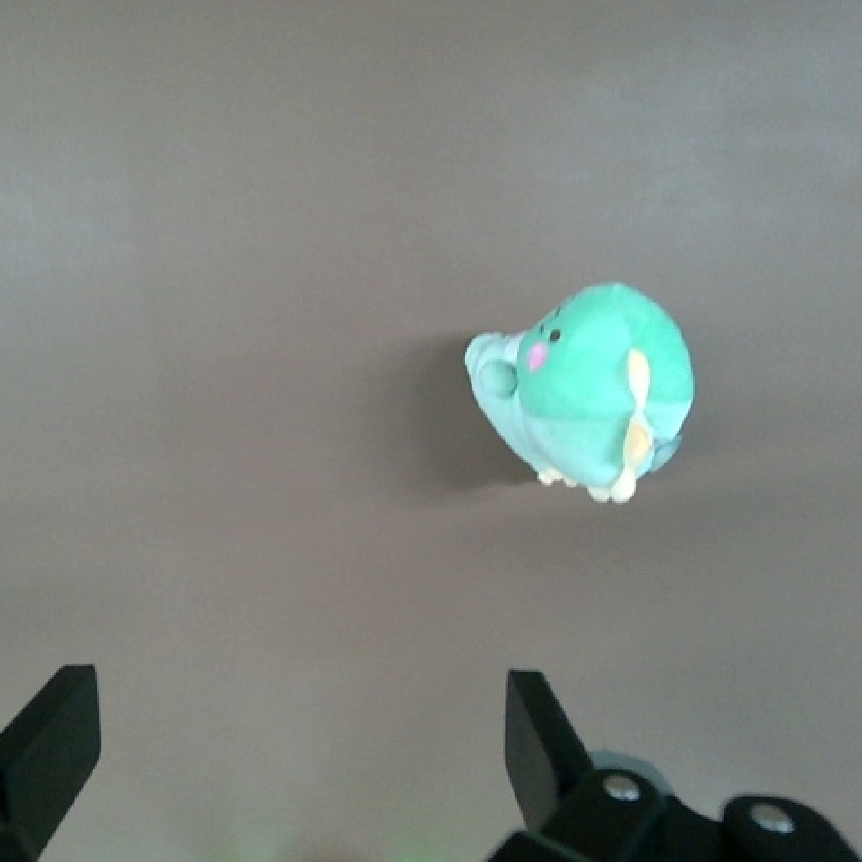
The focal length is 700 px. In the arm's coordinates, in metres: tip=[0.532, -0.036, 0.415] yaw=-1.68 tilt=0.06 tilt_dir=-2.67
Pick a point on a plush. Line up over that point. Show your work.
Plush: pixel (588, 394)
Spot straight below the gripper: (320, 424)
Error right in the picture ≈ 0.155 m
Error up in the picture ≈ 0.041 m
Picture right, in the arm's axes = (cos(yaw), sin(yaw)) = (cos(-1.68), sin(-1.68)) = (-0.109, -0.994)
Picture up, in the arm's axes = (-sin(yaw), cos(yaw)) = (0.994, -0.109)
Move = error right × picture right + error up × picture up = 0.155 × (-0.109, -0.994) + 0.041 × (0.994, -0.109) = (0.024, -0.159) m
New position = tip + move = (0.532, -0.036) + (0.024, -0.159) = (0.556, -0.195) m
Length of the move = √(0.024² + (-0.159)²) = 0.161 m
Lined up already (within 0.02 m)? 0.161 ≥ 0.02, so no
